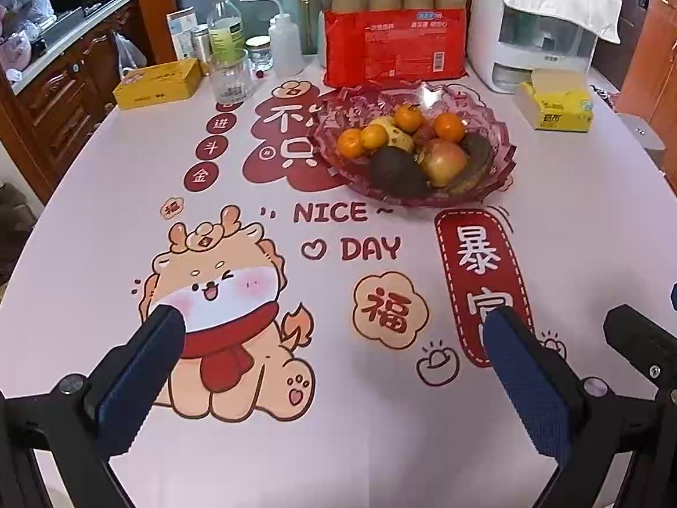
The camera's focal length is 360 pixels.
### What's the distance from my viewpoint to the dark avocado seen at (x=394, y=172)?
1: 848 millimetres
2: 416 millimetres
2

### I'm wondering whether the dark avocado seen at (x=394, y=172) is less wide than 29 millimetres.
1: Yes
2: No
2

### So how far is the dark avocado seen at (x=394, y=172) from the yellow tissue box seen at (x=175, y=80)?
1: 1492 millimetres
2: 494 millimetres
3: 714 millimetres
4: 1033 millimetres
2

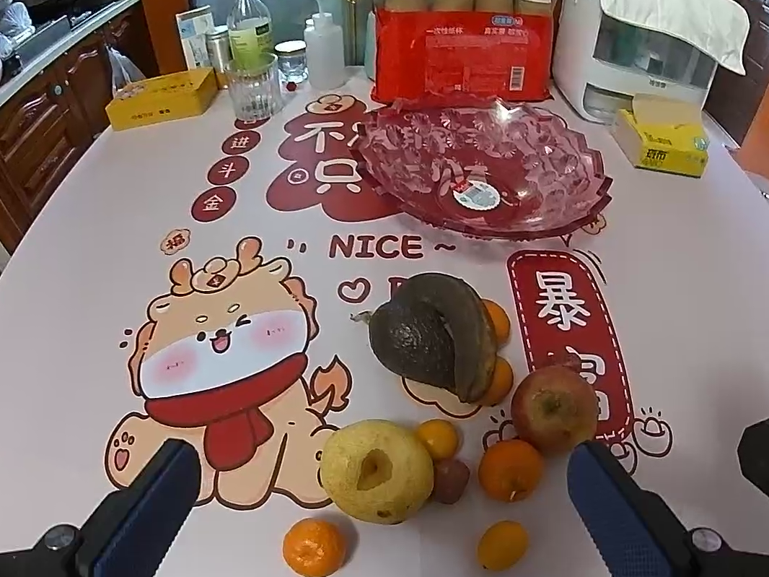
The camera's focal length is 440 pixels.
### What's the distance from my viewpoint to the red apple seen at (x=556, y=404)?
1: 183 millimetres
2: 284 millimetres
2

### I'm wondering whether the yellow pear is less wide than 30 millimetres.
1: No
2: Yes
1

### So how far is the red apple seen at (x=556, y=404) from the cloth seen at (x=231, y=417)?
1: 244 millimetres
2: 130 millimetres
1

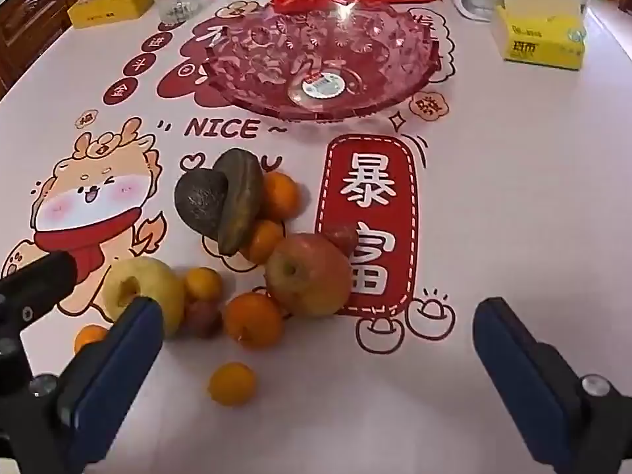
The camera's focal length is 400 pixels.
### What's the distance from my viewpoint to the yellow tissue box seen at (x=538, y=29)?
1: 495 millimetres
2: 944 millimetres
1

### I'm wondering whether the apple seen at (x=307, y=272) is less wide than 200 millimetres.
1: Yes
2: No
1

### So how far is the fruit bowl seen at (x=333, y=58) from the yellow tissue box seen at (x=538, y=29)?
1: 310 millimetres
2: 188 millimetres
1

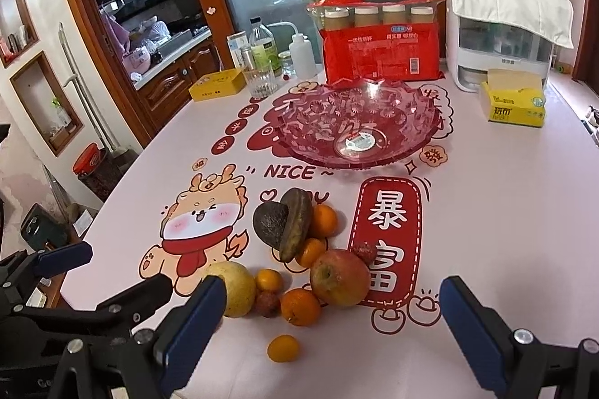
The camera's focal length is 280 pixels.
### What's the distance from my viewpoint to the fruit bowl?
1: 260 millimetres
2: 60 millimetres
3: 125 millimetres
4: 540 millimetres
4

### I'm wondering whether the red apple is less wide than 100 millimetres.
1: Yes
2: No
1

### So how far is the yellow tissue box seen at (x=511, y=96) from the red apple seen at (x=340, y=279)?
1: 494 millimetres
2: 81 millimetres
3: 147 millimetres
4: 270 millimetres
1

